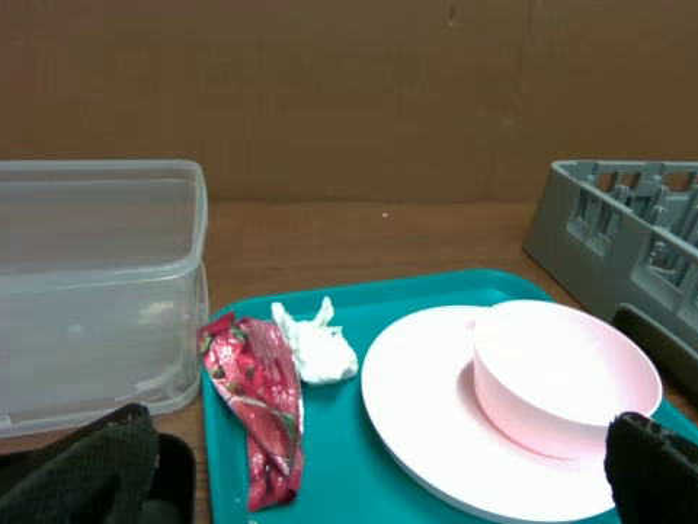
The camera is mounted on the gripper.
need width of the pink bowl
11.7cm.
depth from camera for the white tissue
32.3cm.
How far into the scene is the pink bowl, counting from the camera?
35.4cm.
